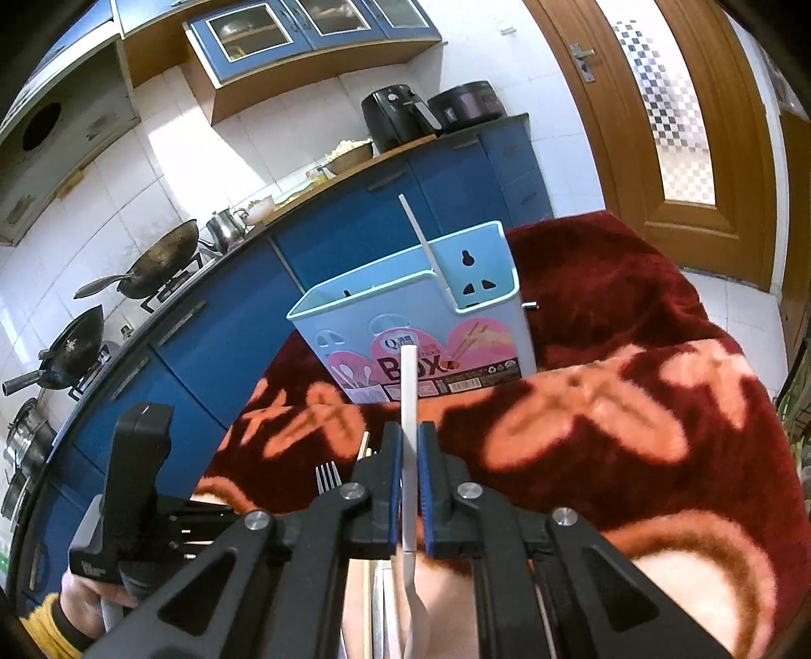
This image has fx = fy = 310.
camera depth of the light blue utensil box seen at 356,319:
0.235 m
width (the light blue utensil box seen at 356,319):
0.127 m
